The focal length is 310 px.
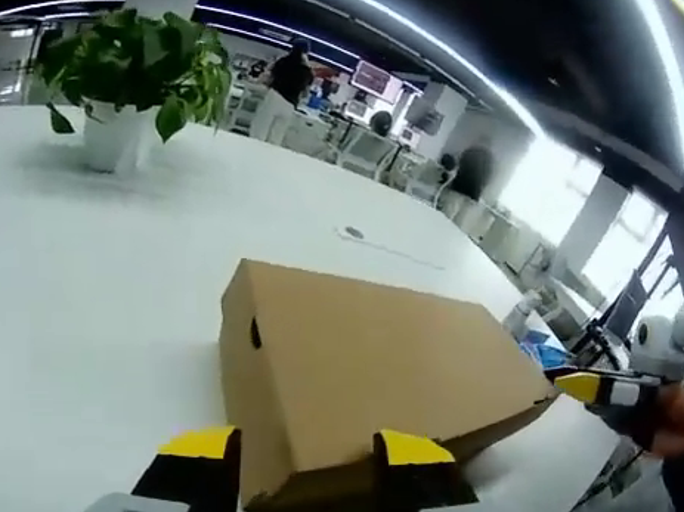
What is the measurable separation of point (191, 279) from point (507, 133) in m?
6.033

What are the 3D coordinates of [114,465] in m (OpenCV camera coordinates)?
(-0.139, 0.128, 0.121)

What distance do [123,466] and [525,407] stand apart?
0.942 feet

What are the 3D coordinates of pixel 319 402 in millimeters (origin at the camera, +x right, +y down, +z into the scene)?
(-9, 64, 126)

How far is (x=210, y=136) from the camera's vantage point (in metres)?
0.816

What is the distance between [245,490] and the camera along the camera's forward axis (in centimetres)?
13.2

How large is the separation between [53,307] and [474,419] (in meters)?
0.339

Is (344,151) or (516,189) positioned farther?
(516,189)

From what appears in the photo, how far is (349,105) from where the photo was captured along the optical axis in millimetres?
3202

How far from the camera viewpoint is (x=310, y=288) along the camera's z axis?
204mm

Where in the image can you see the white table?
[14,288]

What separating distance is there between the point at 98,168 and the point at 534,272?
16.414 feet

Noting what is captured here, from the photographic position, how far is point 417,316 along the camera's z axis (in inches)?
9.29

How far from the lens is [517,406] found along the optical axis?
18.7cm

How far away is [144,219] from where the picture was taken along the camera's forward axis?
0.351 meters

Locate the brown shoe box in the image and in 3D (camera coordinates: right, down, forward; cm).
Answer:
(375,378), at (1.9, 6.4, 15.5)

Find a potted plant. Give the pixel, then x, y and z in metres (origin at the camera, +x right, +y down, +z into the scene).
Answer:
[132,83], at (-0.281, -0.255, 0.313)

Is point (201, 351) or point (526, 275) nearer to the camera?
point (201, 351)

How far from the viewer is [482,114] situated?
5244 millimetres

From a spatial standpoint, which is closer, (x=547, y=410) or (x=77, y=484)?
(x=77, y=484)
